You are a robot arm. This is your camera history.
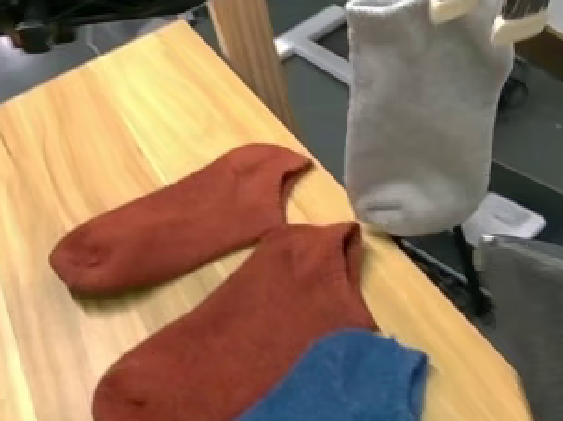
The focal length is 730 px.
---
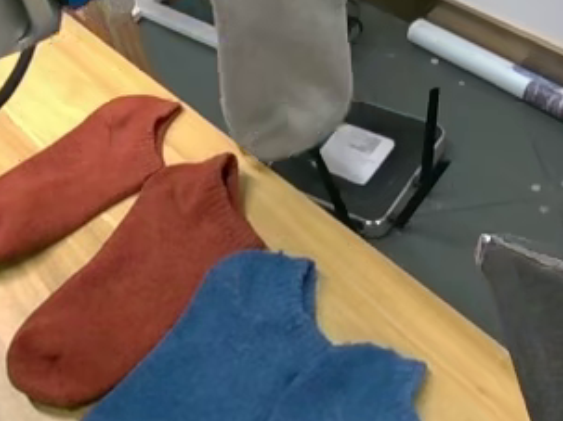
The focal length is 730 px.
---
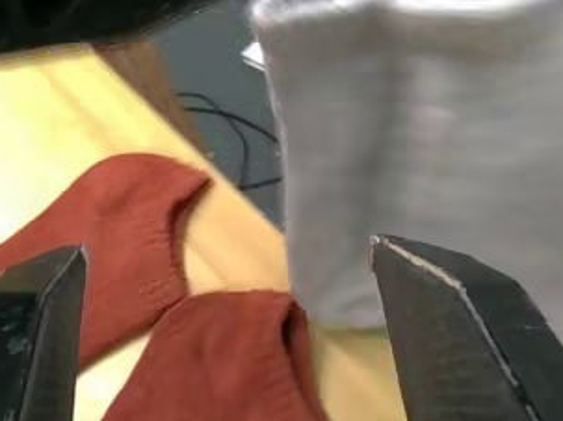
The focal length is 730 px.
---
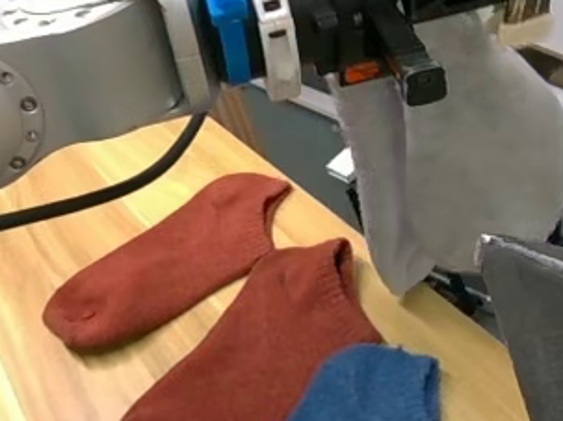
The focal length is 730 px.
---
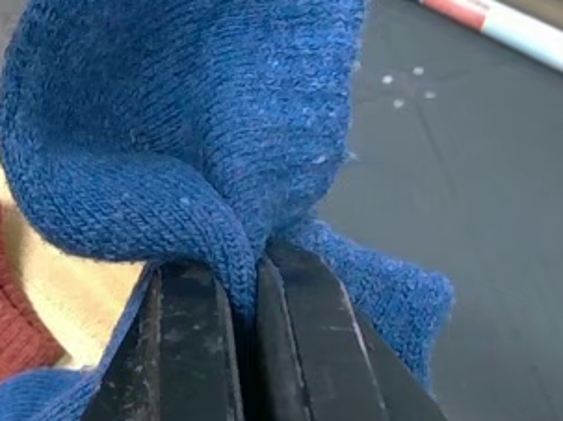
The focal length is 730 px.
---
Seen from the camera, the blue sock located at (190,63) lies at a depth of 4.0 inches.
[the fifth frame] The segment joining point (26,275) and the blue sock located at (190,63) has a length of 6.3 inches.
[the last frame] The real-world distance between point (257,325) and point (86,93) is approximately 1.5 inches.
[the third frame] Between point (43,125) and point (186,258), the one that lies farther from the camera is point (43,125).
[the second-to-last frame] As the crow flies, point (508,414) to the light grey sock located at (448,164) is 4.9 inches.
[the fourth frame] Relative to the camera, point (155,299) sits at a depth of 18.6 inches.
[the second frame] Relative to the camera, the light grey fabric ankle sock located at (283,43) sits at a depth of 15.0 inches.
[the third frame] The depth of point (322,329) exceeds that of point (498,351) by 8.6 inches.
